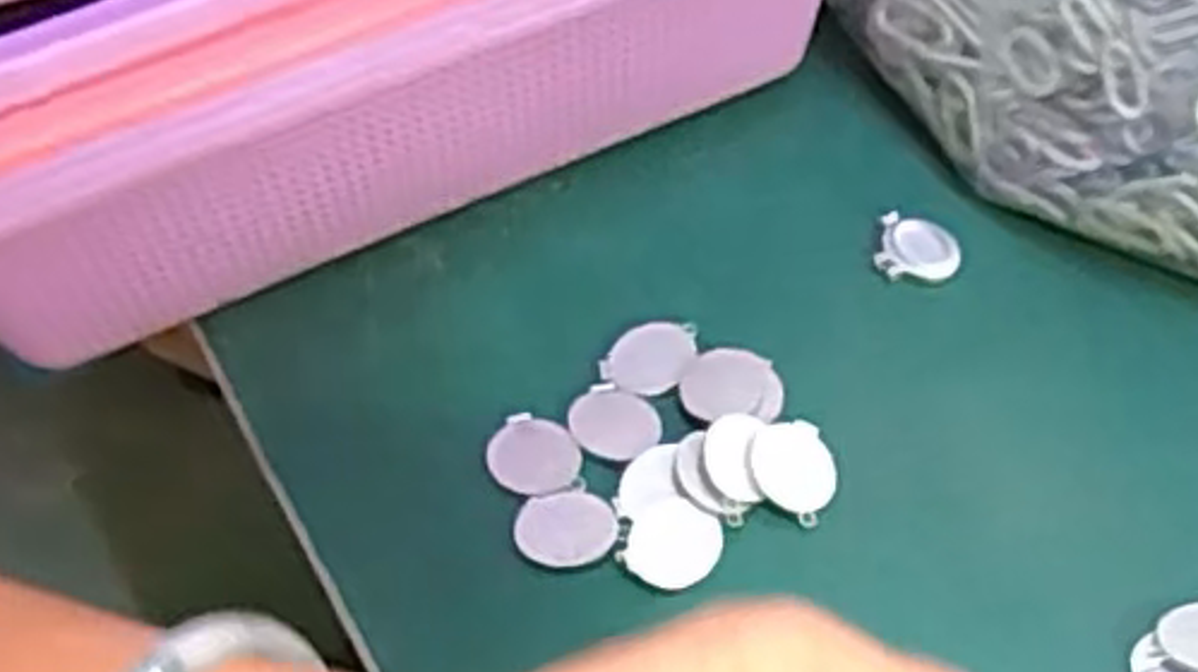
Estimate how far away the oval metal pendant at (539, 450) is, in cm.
36.8
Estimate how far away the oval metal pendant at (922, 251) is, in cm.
41.1
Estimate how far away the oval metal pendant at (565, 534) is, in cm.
35.6
